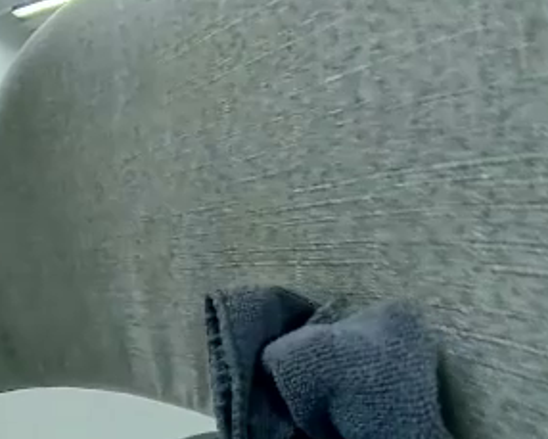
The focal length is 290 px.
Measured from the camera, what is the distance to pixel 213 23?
0.345 feet

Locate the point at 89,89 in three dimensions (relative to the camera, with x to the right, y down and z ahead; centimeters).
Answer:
(-9.6, -7.4, 13.9)

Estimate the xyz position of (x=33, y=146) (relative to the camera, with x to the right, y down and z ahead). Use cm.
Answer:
(-13.9, -5.0, 14.5)

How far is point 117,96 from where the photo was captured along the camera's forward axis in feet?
0.434

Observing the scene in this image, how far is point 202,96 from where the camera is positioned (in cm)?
11.1

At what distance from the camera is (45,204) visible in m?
0.146

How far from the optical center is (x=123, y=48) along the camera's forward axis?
0.129 metres

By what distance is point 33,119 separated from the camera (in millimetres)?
145

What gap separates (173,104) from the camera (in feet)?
0.387

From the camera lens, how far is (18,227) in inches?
5.72

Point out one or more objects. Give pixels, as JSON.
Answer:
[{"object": "dark knitted cloth", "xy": [355, 372]}]
